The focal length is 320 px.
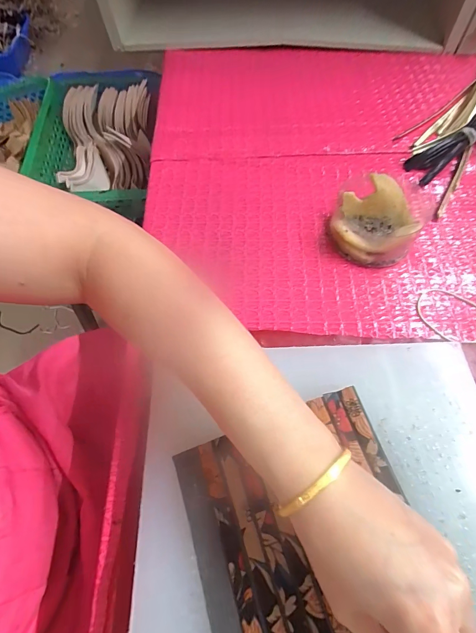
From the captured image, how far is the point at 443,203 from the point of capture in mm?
389

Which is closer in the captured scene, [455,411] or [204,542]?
[204,542]

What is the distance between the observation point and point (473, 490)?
22.3 centimetres

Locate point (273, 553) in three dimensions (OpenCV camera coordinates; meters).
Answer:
(0.023, 0.153, 0.208)

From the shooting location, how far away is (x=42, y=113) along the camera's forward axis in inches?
26.96

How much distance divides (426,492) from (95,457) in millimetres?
335

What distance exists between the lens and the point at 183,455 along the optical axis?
0.237 meters

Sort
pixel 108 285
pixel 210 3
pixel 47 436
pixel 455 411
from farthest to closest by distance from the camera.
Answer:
1. pixel 210 3
2. pixel 47 436
3. pixel 455 411
4. pixel 108 285

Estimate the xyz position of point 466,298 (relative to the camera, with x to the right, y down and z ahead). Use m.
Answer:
(0.240, -0.019, 0.336)

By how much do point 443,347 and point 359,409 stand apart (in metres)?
0.096

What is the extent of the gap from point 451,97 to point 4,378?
2.488ft

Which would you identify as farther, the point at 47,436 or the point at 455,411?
the point at 47,436

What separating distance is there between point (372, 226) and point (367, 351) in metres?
0.171

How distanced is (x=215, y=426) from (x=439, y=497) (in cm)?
16.3

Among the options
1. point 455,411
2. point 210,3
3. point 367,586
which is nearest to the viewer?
point 367,586

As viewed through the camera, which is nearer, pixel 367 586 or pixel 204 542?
pixel 367 586

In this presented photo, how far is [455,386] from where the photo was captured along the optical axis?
0.831 ft

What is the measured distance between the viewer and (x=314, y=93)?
0.499 meters

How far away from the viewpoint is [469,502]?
220 mm

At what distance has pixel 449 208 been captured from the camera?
1.278 feet

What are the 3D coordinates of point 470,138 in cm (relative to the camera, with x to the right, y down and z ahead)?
(29.7, -22.8, 40.9)

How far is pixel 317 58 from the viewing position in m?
0.541

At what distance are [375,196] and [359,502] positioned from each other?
0.311 m
